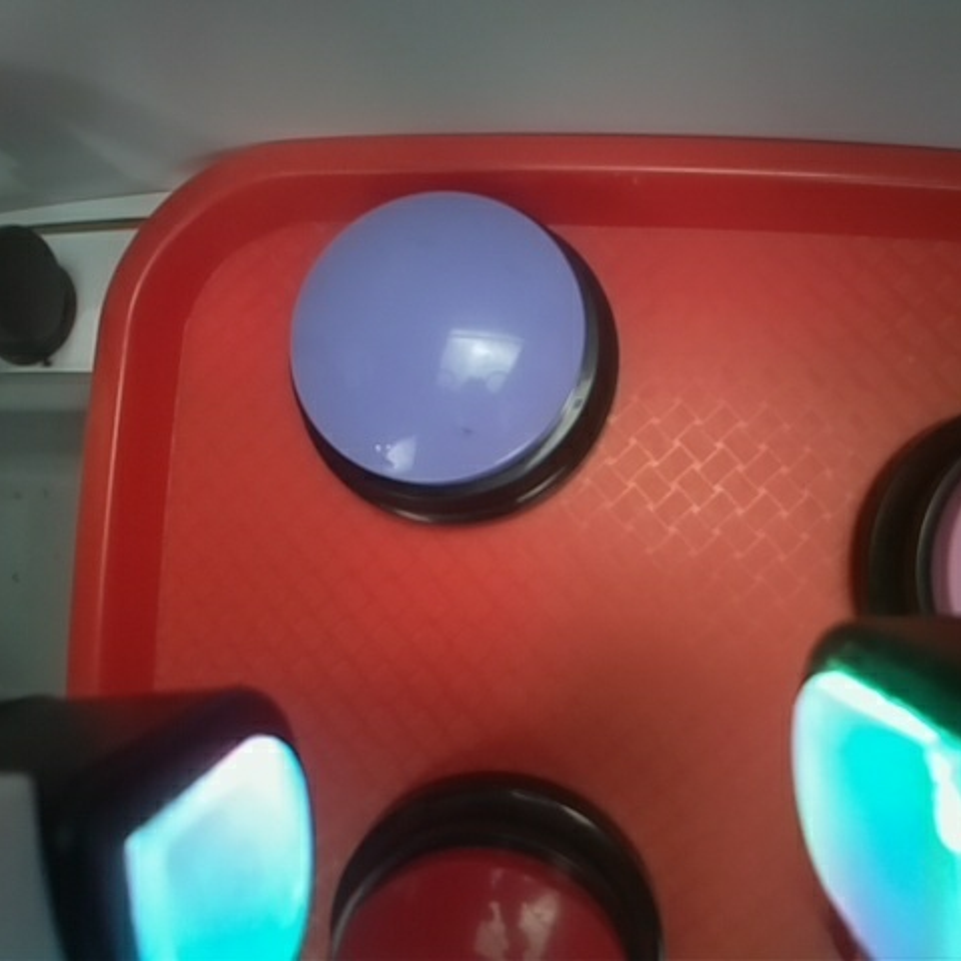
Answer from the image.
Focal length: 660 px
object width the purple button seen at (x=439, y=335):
0.073 m
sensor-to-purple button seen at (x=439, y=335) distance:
0.158 m
